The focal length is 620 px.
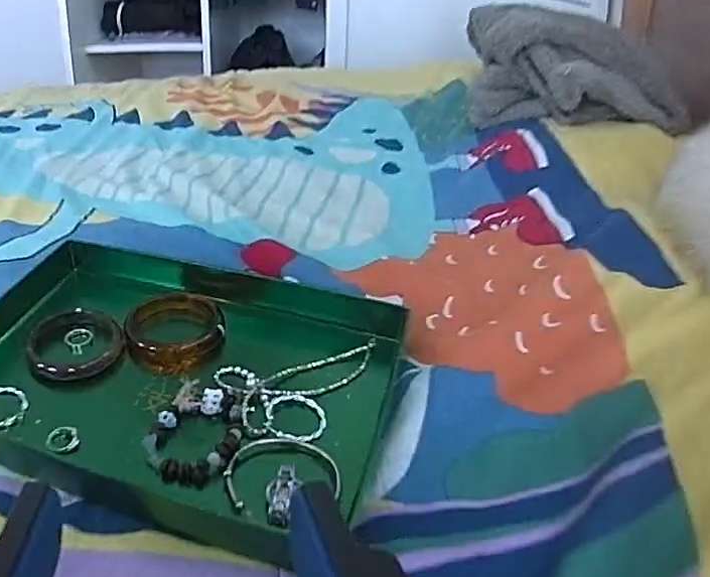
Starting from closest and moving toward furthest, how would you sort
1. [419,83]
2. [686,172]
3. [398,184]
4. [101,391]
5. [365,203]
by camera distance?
[101,391] → [686,172] → [365,203] → [398,184] → [419,83]

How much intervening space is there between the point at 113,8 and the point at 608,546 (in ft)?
5.989

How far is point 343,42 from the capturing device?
1495 mm

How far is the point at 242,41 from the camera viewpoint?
1726 mm

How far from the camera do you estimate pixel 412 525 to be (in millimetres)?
328

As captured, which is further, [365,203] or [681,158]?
[365,203]

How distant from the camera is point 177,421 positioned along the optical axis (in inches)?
15.01

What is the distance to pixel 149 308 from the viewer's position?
0.469 metres

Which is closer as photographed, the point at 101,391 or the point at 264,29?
the point at 101,391

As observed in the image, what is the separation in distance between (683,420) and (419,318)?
0.222 m

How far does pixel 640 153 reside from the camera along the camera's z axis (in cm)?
66.7

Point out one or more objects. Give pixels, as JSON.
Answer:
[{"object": "dark brown bangle", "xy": [75, 344]}, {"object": "amber bangle", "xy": [173, 333]}, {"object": "beaded bracelet", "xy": [197, 448]}]

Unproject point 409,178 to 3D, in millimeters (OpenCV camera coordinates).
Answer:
(70, -133, 752)

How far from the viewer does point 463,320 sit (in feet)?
1.557

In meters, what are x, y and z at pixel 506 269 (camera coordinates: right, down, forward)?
(0.133, -0.018, 0.530)

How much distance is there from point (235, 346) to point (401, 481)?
0.558 ft

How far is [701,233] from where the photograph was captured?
422 millimetres

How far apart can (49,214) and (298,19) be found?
1370mm
